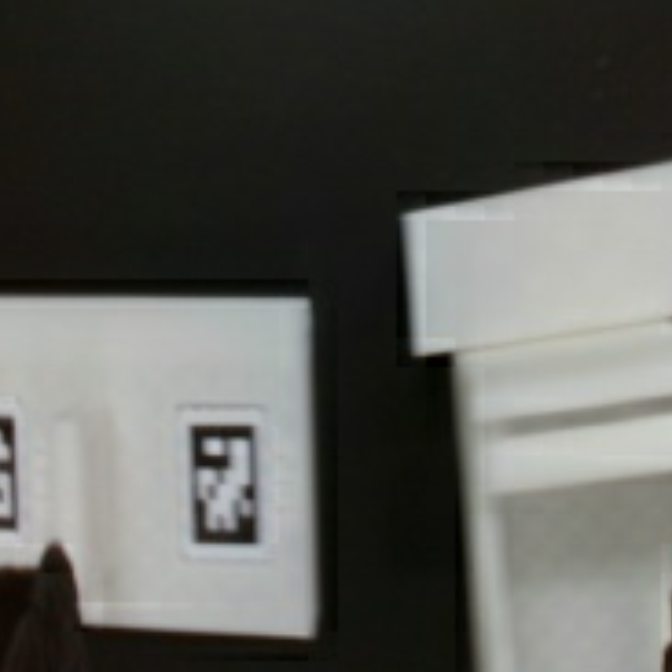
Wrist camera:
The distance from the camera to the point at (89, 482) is 6.9 in.
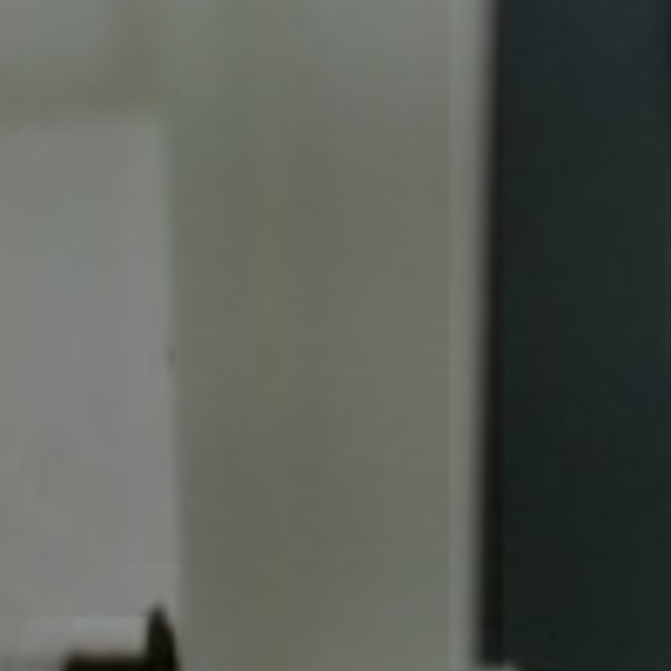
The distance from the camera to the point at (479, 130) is 7.6 in.
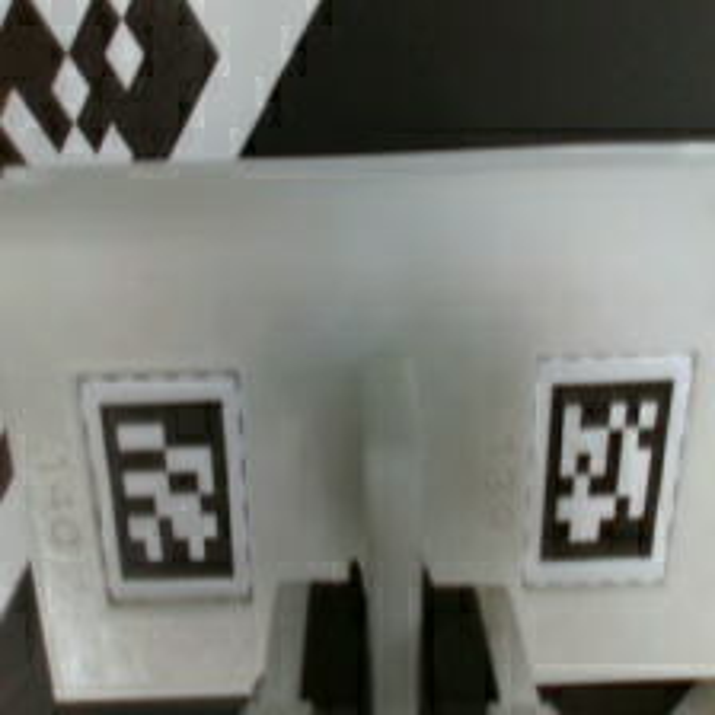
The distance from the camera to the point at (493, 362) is 4.3 in.
